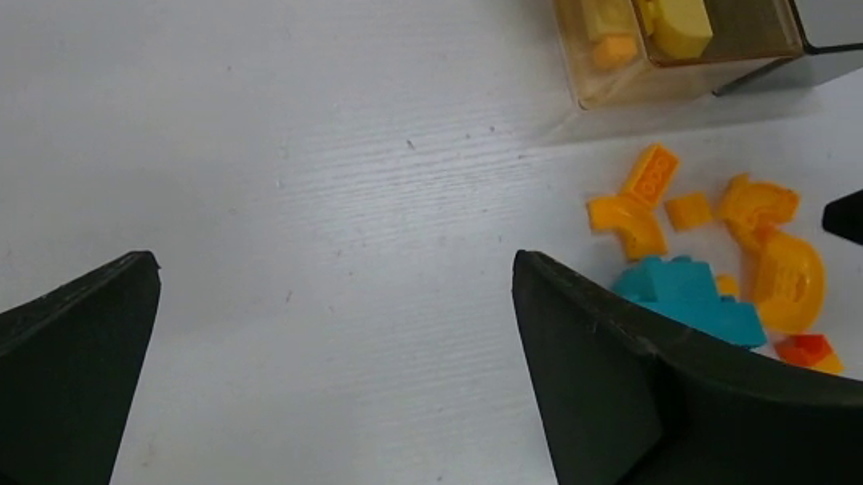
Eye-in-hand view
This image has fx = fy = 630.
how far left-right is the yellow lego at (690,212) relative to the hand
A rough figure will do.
Right: 7 inches.
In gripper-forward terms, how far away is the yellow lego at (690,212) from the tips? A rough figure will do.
4 inches.
